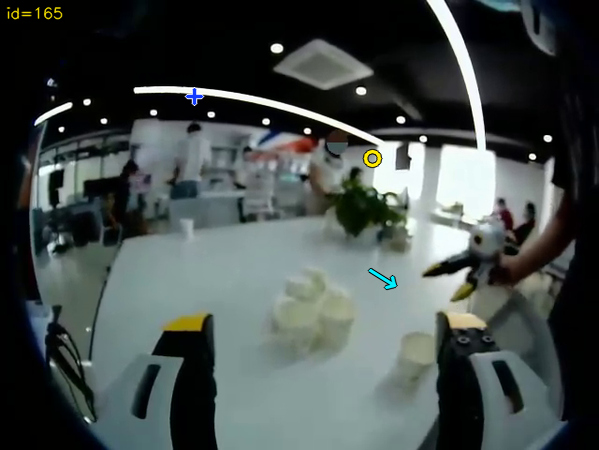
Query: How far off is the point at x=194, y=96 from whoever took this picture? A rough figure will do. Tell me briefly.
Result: The camera is separated from the point at x=194, y=96 by 3.2 m.
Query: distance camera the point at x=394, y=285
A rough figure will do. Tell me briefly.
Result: From the viewpoint of this photo, the point at x=394, y=285 is 0.6 m away.
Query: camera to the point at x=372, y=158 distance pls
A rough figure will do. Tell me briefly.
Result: The distance from the camera to the point at x=372, y=158 is 5.9 m.
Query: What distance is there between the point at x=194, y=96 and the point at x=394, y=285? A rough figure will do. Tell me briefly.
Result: The distance of the point at x=194, y=96 from the point at x=394, y=285 is about 5.3 m.
